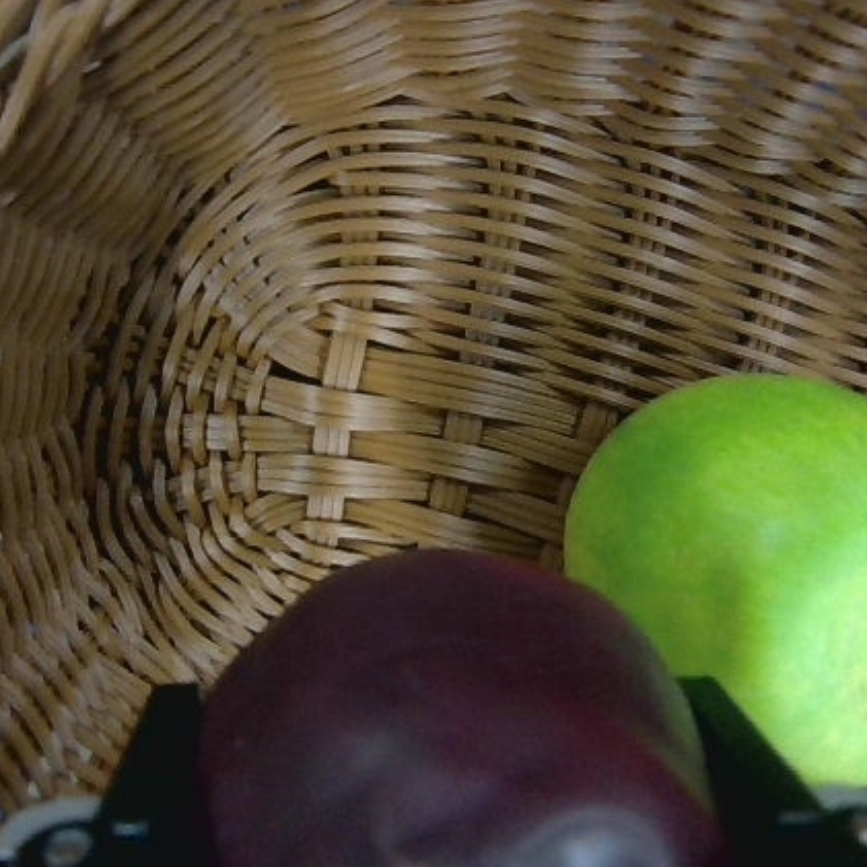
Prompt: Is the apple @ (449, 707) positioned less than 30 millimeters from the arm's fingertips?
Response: No.

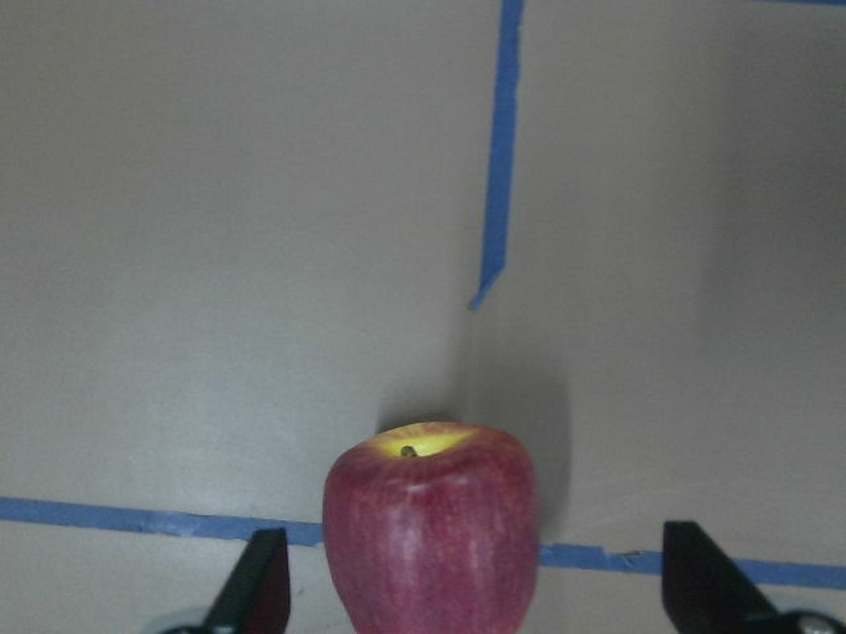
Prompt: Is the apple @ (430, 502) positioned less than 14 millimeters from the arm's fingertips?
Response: No.

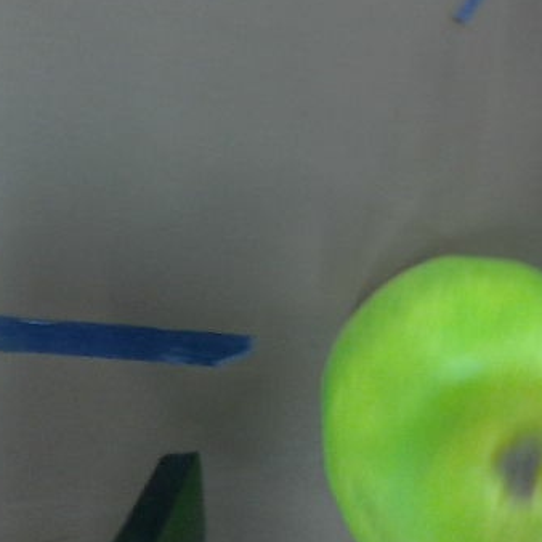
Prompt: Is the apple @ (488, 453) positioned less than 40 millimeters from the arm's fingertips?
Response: Yes.

